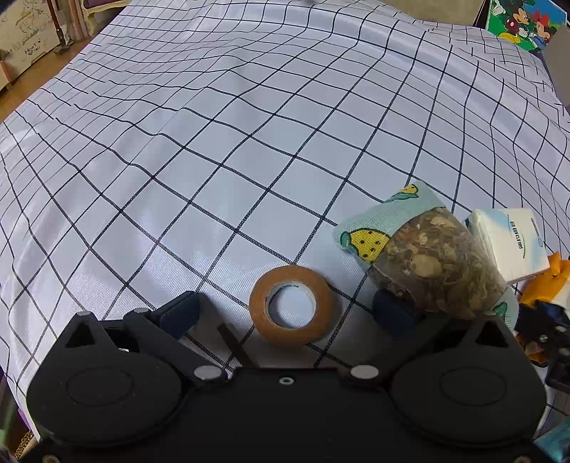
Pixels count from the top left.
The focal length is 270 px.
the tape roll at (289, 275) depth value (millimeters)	136
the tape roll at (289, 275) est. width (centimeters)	4.2
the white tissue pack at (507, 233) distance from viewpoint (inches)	5.1
